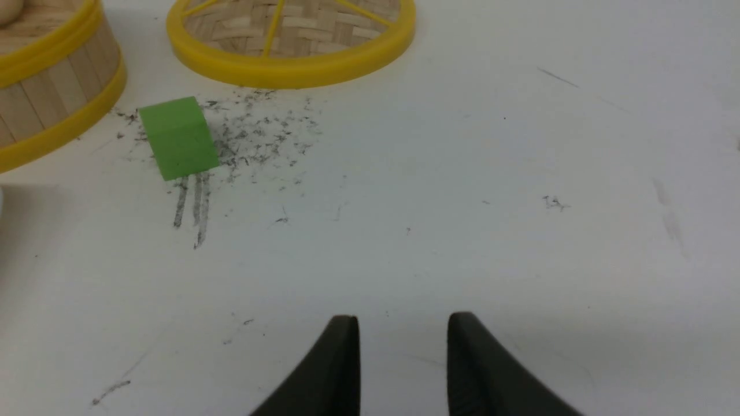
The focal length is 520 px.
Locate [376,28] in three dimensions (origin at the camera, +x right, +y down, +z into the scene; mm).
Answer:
(-4, -153, 424)

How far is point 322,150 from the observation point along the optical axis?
0.346m

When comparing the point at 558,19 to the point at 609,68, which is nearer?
the point at 609,68

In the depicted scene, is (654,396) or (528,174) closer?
(654,396)

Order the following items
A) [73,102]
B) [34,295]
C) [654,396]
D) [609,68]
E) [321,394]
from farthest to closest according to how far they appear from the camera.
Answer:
[609,68] > [73,102] > [34,295] > [654,396] > [321,394]

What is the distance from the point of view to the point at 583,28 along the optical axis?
470 millimetres

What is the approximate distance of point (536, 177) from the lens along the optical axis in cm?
32.3

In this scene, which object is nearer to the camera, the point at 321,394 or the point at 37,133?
the point at 321,394

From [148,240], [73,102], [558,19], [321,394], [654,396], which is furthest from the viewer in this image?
[558,19]

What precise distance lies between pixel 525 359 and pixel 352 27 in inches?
11.74

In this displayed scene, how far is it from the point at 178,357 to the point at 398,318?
10.1cm

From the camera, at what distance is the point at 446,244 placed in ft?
0.928

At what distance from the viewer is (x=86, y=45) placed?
349 mm

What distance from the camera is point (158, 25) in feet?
1.593

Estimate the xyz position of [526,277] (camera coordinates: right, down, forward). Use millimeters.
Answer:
(74, 31, 266)

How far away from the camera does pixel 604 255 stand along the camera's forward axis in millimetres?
277

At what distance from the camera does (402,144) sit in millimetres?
350

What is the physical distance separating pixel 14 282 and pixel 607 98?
1.284ft

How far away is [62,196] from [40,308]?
86 mm

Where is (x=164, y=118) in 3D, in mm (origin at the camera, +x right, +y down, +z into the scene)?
(-129, -59, 314)

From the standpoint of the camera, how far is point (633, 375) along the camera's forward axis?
226 mm

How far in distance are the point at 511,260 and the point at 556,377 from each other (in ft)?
0.219

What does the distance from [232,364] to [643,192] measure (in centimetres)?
24.8
